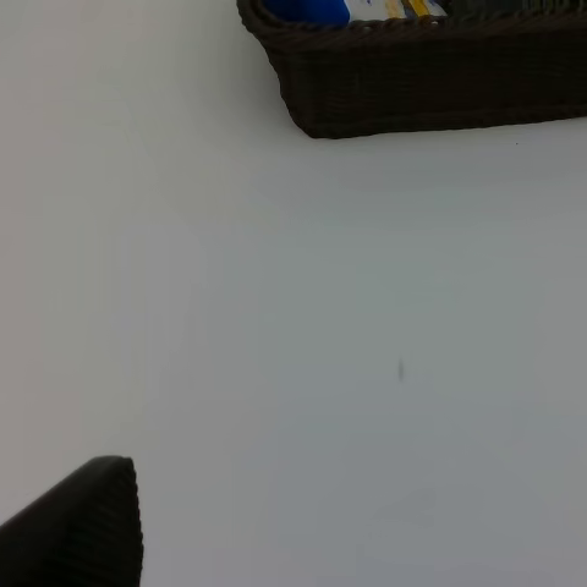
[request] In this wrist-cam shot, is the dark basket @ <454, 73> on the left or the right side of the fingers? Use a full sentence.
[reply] The lateral correction needed for the dark basket @ <454, 73> is to the right.
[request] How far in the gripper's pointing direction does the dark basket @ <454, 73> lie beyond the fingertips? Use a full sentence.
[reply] The dark basket @ <454, 73> lies ahead of the gripper tips, along the gripper axis, by 39.3 centimetres.
